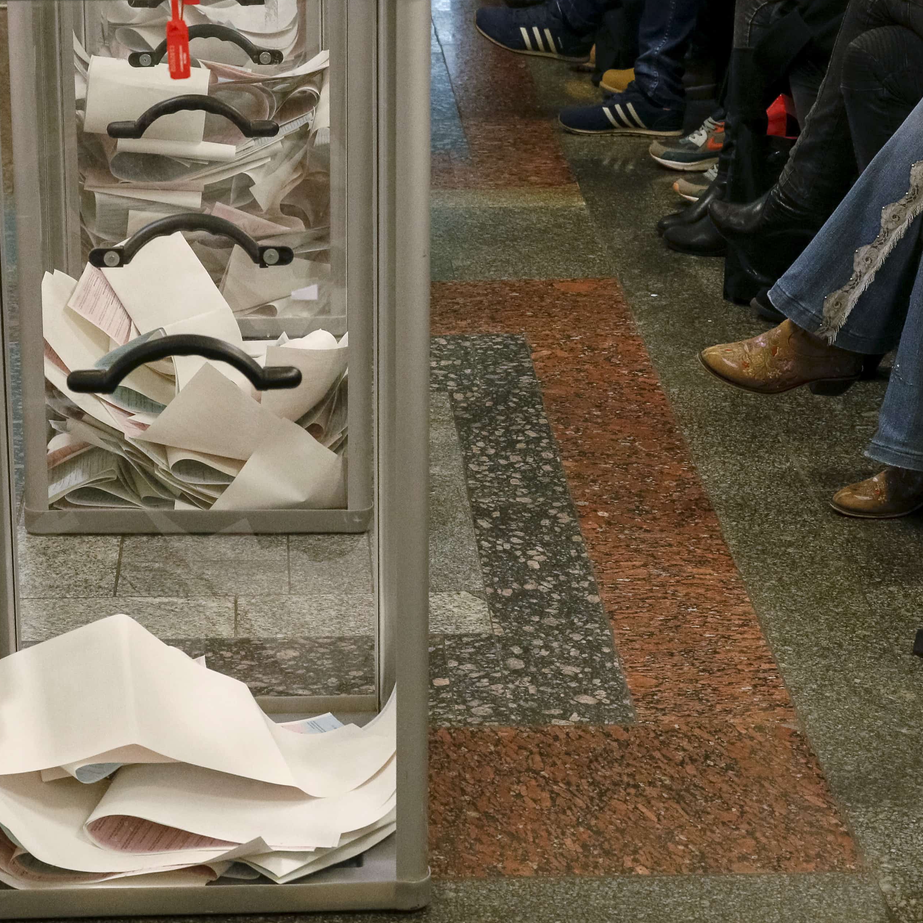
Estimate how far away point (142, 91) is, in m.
1.931
